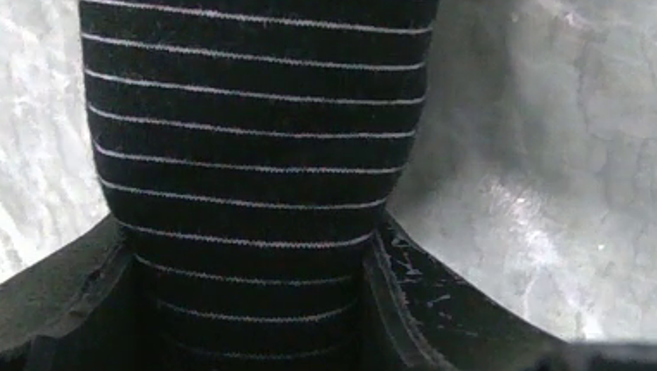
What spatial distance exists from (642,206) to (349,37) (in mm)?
86

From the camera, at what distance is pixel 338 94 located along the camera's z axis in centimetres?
9.9

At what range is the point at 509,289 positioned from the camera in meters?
0.172

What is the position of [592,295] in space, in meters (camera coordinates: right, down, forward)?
(0.056, 0.023, 0.165)

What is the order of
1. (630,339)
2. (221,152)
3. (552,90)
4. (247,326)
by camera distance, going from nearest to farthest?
(247,326) → (221,152) → (552,90) → (630,339)

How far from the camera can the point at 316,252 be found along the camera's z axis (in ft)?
0.336

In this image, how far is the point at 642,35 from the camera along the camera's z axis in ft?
0.455

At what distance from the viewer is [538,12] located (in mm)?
144

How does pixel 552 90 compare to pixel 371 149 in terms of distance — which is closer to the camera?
pixel 371 149

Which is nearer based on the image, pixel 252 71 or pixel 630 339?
pixel 252 71

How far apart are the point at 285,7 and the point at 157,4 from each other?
0.017 meters

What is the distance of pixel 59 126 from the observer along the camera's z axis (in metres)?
0.204

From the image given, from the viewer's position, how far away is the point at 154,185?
0.336 feet

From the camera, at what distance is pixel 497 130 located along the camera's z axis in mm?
157

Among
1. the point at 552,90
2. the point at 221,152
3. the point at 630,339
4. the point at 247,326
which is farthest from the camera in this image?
the point at 630,339

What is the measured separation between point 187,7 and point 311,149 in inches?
0.98

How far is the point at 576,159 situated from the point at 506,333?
79 millimetres

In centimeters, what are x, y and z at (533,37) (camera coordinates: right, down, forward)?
(4.0, -2.9, 14.6)

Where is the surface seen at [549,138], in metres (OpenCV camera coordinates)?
(0.045, -0.010, 0.154)

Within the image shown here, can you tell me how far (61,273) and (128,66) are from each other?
0.093 ft

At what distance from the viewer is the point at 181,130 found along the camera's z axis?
0.099 m

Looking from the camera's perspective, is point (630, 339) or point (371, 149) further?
point (630, 339)

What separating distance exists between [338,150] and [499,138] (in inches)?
2.62
